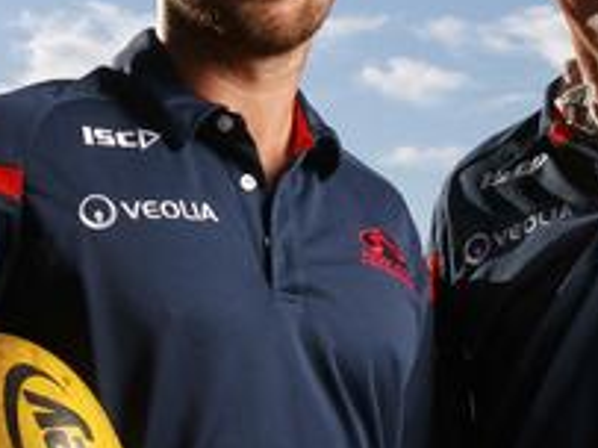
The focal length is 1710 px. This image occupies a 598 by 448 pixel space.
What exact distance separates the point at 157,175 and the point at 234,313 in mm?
278

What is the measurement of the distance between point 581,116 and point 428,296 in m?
0.43

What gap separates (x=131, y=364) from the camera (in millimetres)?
2728

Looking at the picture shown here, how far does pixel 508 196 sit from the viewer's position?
3160 millimetres

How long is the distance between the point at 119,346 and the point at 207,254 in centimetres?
21

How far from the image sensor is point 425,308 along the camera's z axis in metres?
3.11

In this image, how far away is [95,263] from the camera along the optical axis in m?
2.74

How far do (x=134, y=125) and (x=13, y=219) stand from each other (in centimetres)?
29

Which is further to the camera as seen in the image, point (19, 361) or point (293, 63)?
point (293, 63)

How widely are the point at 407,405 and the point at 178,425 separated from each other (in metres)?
0.51

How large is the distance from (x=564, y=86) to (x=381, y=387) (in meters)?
0.72

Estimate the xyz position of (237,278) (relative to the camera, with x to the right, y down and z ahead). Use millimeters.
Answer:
(-100, 88, 2780)

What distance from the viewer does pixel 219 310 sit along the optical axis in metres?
2.74

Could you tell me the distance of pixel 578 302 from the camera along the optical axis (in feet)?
9.14

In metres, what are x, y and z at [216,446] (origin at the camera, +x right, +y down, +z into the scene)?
(-0.13, 0.35, 2.71)

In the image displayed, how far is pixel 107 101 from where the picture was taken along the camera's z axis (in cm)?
297

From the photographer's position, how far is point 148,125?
2937 mm

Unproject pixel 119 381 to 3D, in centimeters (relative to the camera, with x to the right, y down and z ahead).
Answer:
(-28, 25, 273)

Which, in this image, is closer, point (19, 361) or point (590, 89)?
point (19, 361)

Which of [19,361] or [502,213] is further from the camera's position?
[502,213]

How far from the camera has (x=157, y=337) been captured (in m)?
2.72
